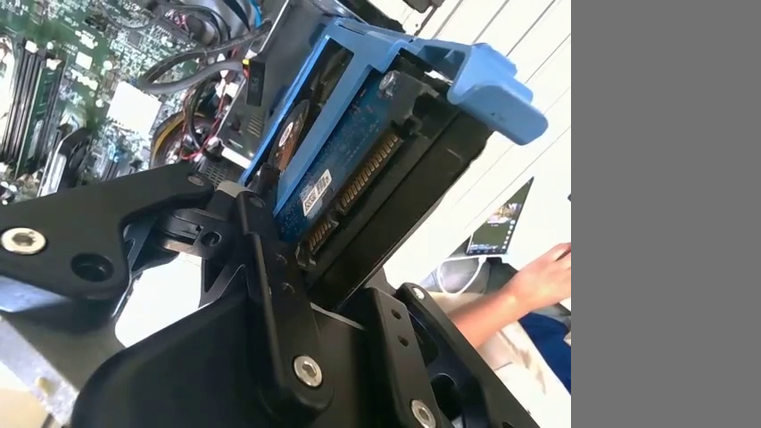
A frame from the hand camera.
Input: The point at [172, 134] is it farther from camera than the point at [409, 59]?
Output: Yes.
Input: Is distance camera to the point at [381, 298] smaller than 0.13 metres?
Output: Yes.
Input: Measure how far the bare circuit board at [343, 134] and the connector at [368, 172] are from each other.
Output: Roughly 0.020 metres.
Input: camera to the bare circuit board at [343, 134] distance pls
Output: Roughly 0.107 metres.
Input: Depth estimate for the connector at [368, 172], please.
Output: Roughly 0.093 metres.
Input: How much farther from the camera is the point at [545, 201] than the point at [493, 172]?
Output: Roughly 0.143 metres.
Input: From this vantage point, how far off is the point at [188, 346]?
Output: Roughly 0.063 metres.
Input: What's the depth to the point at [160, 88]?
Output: Roughly 0.191 metres.
